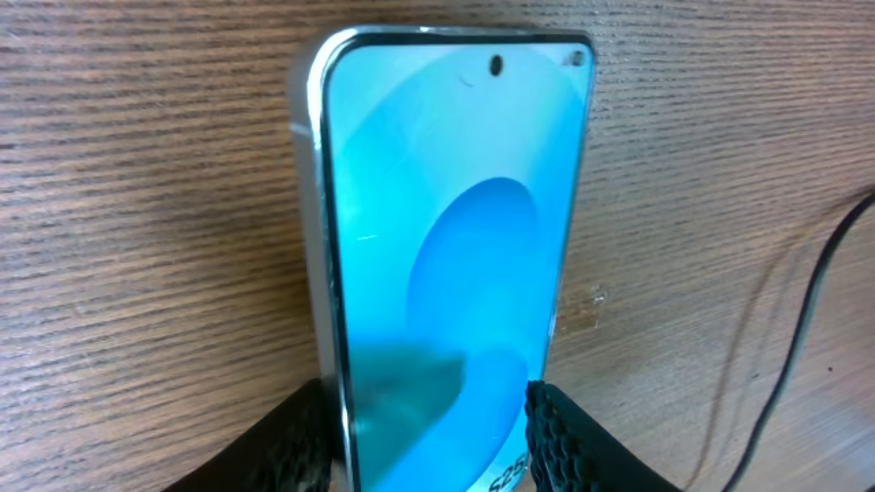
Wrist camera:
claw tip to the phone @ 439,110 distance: 2.4 in
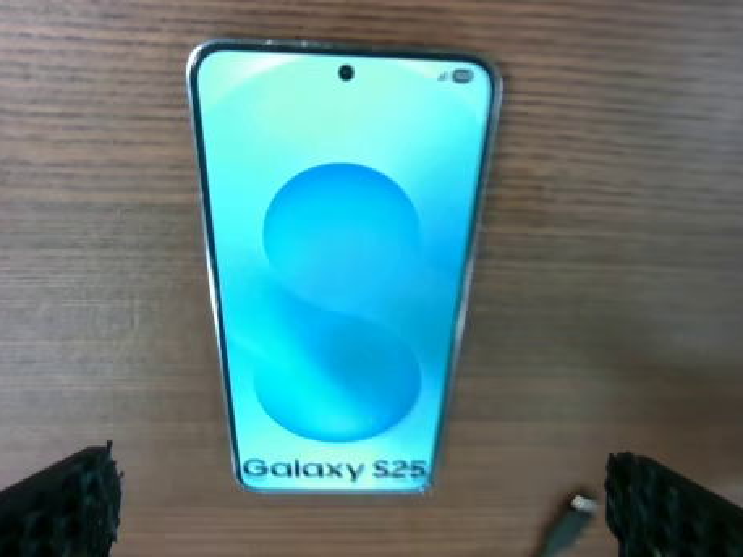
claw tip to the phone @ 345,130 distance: 3.1 in
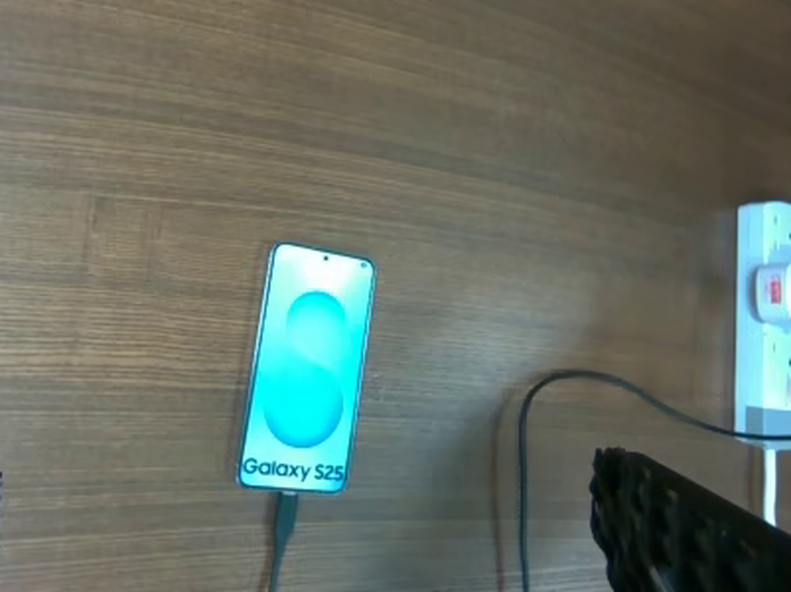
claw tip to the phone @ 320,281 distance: 11.9 in
